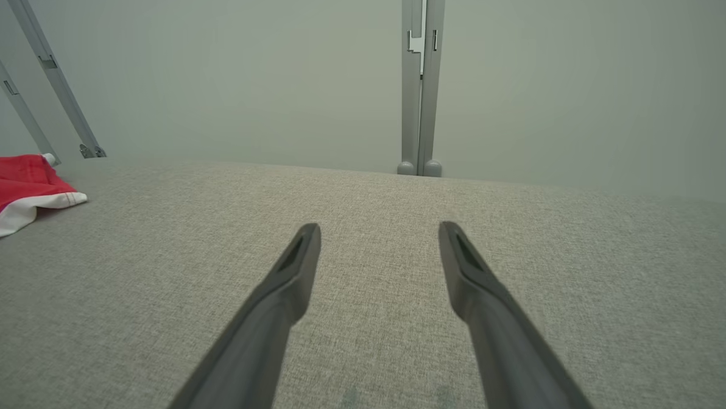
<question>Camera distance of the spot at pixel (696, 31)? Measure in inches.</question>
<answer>~17in</answer>
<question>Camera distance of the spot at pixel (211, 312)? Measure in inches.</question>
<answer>~8in</answer>
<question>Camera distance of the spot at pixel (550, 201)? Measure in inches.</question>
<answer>~12in</answer>
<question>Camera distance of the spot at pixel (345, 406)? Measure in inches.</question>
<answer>~6in</answer>
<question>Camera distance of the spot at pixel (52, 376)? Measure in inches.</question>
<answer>~6in</answer>
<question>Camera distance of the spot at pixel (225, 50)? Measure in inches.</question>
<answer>~25in</answer>
